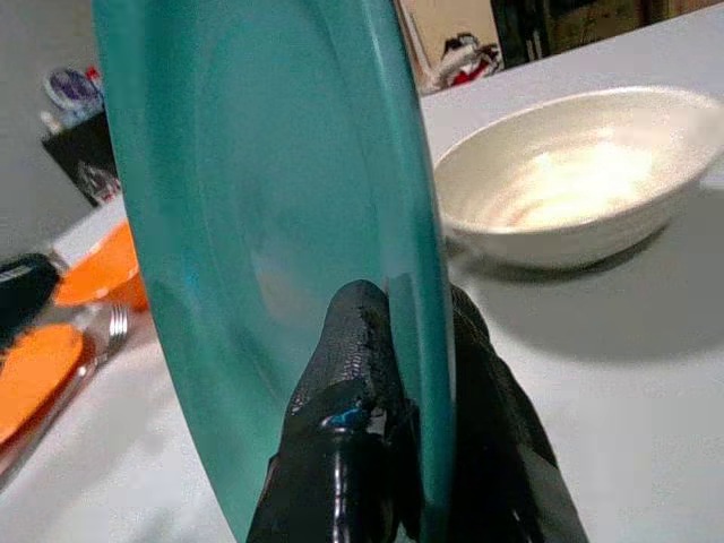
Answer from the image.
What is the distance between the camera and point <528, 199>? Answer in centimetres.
32.6 centimetres
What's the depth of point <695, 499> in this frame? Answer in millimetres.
164 millimetres
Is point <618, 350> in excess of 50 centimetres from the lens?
No
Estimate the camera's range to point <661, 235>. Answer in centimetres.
26.5 centimetres
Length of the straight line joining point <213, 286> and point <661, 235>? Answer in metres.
0.249 metres
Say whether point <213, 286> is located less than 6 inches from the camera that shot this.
No
